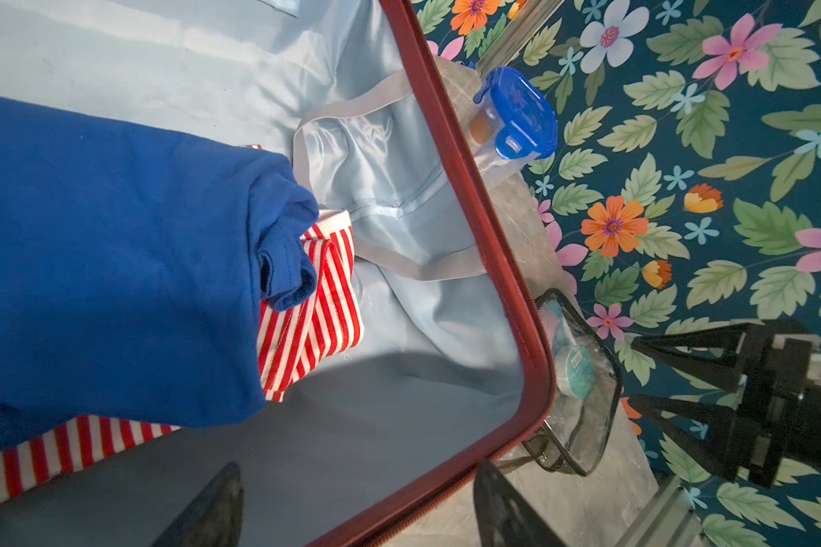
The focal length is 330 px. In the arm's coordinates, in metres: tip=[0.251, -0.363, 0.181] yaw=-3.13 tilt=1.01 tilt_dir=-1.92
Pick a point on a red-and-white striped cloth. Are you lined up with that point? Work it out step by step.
Red-and-white striped cloth: pixel (308, 332)
Spot straight below the gripper: (265, 474)
Gap right in the picture: about 0.022 m
Gap up in the picture: about 0.083 m
Picture right, in the arm's axes = (cos(yaw), sin(yaw)) = (cos(-3.13), sin(-3.13)) = (-1.000, -0.012)
Picture up, in the arm's axes = (-sin(yaw), cos(yaw)) = (0.012, -1.000)
Move = gap right * picture right + gap up * picture up = 0.022 * (-1.000, -0.012) + 0.083 * (0.012, -1.000) = (-0.021, -0.083) m
New position = tip + move = (0.251, -0.363) + (-0.021, -0.083) = (0.230, -0.446) m
Distance to move = sqrt((-0.021)^2 + (-0.083)^2) = 0.086 m
Lined up (within 0.02 m)? 0.086 >= 0.02, so no
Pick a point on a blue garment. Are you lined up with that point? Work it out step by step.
Blue garment: pixel (107, 241)
Spot straight below the gripper: (265, 474)
Gap right in the picture: about -0.100 m
Gap up in the picture: about 0.109 m
Picture right, in the arm's axes = (cos(yaw), sin(yaw)) = (cos(-3.13), sin(-3.13)) = (-1.000, -0.012)
Picture up, in the arm's axes = (-sin(yaw), cos(yaw)) = (0.012, -1.000)
Move = gap right * picture right + gap up * picture up = -0.100 * (-1.000, -0.012) + 0.109 * (0.012, -1.000) = (0.101, -0.108) m
New position = tip + move = (0.251, -0.363) + (0.101, -0.108) = (0.352, -0.471) m
Distance to move = sqrt(0.101^2 + (-0.108)^2) = 0.148 m
Lined up (within 0.02 m)? 0.148 >= 0.02, so no
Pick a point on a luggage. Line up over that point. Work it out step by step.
Luggage: pixel (446, 358)
Spot straight below the gripper: (265, 474)
Gap right in the picture: about 0.149 m
Gap up in the picture: about 0.080 m
Picture right, in the arm's axes = (cos(yaw), sin(yaw)) = (cos(-3.13), sin(-3.13)) = (-1.000, -0.012)
Picture up, in the arm's axes = (-sin(yaw), cos(yaw)) = (0.012, -1.000)
Move = gap right * picture right + gap up * picture up = 0.149 * (-1.000, -0.012) + 0.080 * (0.012, -1.000) = (-0.148, -0.082) m
New position = tip + move = (0.251, -0.363) + (-0.148, -0.082) = (0.103, -0.445) m
Distance to move = sqrt((-0.148)^2 + (-0.082)^2) = 0.169 m
Already lined up (within 0.02 m)? 0.169 >= 0.02, so no
